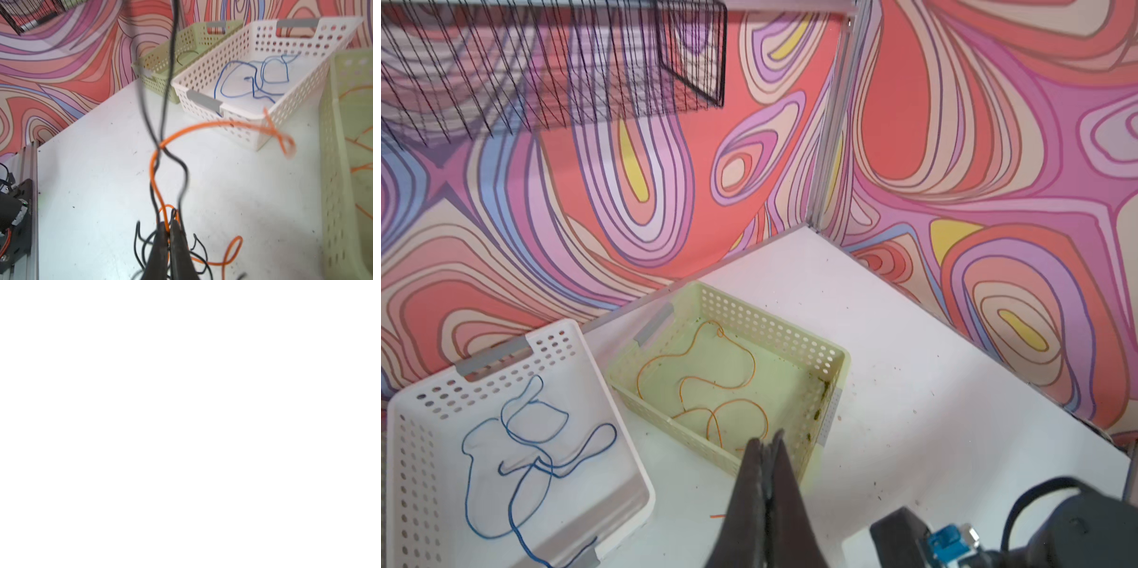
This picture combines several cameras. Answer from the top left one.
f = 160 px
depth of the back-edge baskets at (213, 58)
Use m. 0.392 m.
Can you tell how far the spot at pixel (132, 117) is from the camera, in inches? 17.3 in.
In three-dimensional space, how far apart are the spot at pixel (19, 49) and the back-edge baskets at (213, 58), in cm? 55.6 cm.
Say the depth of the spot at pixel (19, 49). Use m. 0.399 m.
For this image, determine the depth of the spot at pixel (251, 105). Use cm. 35.3 cm.
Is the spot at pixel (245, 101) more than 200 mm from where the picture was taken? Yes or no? Yes.
